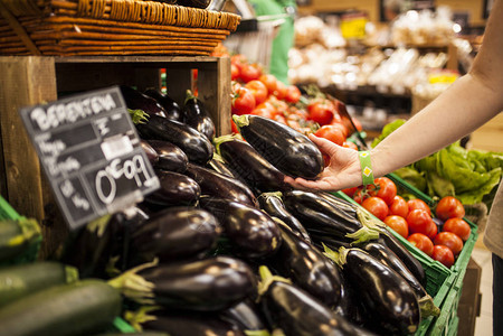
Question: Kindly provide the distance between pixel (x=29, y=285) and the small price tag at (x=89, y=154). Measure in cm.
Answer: 18.7

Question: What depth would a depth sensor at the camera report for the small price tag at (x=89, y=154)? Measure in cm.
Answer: 82.8

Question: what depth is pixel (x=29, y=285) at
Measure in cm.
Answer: 79.0

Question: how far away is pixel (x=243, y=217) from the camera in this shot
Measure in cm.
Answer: 93.5

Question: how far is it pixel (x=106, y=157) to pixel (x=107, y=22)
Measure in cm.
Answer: 23.5

